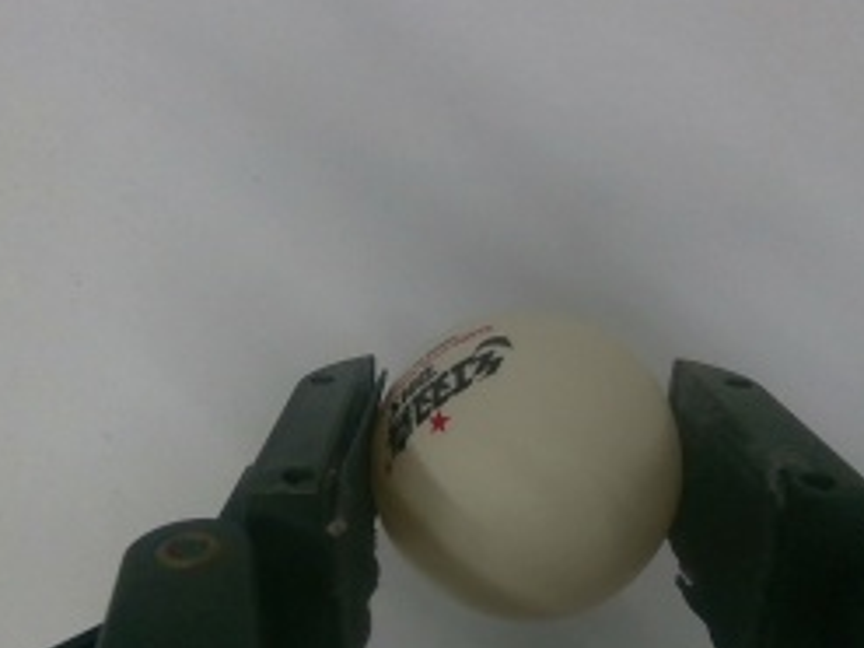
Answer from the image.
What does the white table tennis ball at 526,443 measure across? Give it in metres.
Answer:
0.036 m.
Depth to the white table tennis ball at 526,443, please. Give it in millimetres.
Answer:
84 mm.
